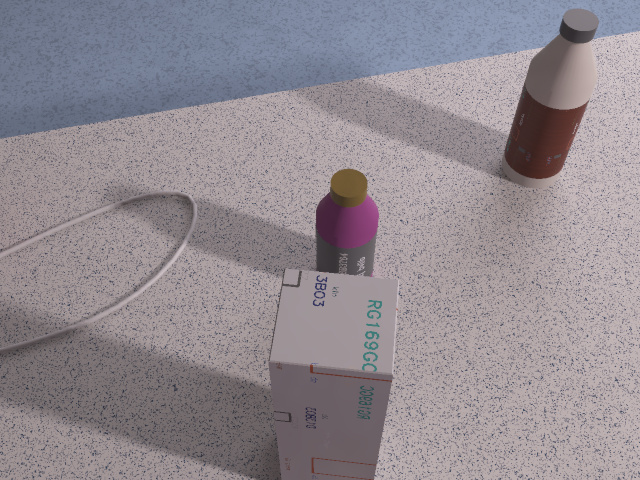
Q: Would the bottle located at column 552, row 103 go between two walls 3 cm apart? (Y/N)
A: N
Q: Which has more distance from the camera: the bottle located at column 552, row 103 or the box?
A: bottle
